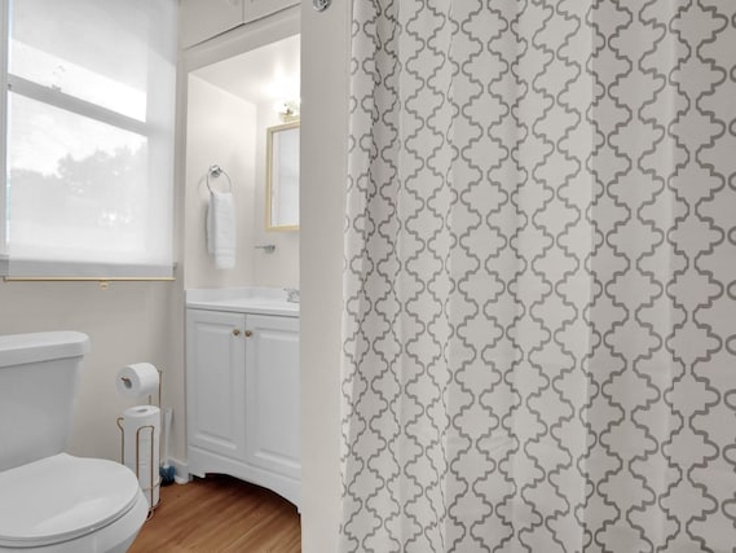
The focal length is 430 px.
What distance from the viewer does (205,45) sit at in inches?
80.4

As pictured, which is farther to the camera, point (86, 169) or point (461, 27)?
point (86, 169)

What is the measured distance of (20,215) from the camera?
155 centimetres

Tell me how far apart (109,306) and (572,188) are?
188cm

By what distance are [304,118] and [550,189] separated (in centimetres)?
73

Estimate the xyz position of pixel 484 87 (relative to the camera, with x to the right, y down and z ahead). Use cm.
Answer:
(24, -40, 90)

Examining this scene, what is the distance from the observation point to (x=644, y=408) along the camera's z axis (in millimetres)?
778

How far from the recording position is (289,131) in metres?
2.36

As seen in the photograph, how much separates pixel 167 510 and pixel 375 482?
1.25 meters

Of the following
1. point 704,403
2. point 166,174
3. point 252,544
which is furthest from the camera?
point 166,174

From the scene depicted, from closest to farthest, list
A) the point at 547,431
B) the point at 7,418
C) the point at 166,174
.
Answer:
the point at 547,431 < the point at 7,418 < the point at 166,174

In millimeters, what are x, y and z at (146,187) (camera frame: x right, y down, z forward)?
(-1033, -417, 1993)

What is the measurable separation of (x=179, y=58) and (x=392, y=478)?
2.15 metres

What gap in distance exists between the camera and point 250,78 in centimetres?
218

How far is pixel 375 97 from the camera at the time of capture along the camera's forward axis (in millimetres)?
1053

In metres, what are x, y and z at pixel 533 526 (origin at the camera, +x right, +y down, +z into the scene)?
(0.34, 0.51, 0.88)

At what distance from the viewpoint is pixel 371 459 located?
1.06 metres

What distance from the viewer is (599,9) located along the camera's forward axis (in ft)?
2.56

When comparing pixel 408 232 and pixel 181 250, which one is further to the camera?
pixel 181 250

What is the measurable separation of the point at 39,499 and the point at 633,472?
134 centimetres

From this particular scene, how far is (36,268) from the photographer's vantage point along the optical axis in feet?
5.17

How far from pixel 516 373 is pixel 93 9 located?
2.13 metres
